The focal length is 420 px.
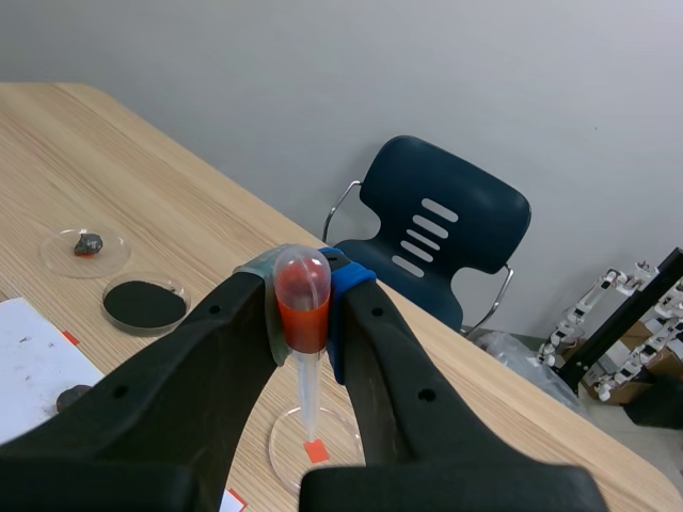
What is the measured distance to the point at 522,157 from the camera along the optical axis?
130.0cm

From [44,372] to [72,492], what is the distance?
0.397m

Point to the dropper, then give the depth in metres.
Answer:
[304, 352], 0.108 metres

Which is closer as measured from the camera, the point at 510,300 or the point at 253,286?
the point at 253,286

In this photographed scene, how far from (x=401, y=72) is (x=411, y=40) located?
8.1cm

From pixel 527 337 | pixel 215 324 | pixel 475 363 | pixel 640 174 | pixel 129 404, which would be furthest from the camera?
pixel 527 337

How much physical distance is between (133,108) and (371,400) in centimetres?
124.9

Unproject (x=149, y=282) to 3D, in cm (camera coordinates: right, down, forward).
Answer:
(-22.8, 3.3, 47.8)

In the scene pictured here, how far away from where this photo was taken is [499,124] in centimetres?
122.7

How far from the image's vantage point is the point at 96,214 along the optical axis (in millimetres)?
534

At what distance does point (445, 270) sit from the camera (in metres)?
1.212

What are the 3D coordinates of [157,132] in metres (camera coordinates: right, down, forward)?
(-0.352, -0.224, 0.765)

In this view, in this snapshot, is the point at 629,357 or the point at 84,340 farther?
the point at 629,357

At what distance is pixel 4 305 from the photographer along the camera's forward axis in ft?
1.272

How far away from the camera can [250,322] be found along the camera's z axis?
9.6 centimetres

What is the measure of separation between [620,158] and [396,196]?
776 millimetres

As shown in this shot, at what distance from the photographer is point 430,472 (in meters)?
0.044

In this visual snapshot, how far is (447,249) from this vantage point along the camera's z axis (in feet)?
3.835
